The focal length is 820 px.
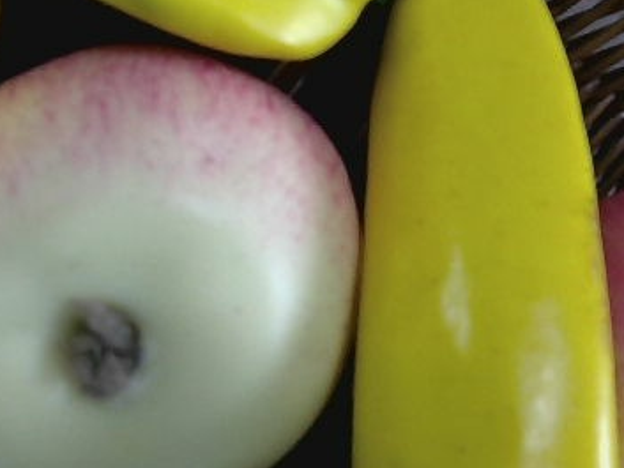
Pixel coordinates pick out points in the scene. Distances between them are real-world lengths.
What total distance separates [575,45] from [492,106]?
69mm

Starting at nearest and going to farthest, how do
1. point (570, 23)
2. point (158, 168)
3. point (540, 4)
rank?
point (158, 168)
point (540, 4)
point (570, 23)

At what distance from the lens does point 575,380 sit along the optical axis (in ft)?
0.368

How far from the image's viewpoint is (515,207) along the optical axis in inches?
4.66

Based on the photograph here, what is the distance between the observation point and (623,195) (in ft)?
0.523

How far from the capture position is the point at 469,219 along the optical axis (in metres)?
0.118

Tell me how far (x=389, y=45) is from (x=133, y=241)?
0.064m

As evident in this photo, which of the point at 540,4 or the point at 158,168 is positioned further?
the point at 540,4

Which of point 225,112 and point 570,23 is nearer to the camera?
point 225,112

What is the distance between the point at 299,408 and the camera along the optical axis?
0.400 ft

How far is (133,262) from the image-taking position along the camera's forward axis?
110mm

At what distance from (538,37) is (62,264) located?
0.085m

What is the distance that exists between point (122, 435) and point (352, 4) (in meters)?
0.073

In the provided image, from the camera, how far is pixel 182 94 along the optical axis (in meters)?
0.115

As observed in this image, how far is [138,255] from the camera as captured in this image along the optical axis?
0.110 metres

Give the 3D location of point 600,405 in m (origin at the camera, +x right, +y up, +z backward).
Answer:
(0.040, -0.024, -0.113)

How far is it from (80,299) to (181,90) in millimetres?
32

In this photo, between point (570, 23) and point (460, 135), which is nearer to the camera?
point (460, 135)

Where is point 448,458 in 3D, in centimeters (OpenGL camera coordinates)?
(1.8, -3.0, -11.0)

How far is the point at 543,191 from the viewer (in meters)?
0.120

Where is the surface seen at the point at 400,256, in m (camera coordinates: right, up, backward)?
(0.013, -0.003, -0.121)

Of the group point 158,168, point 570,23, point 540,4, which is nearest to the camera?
point 158,168

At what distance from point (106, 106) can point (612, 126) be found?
0.127 meters
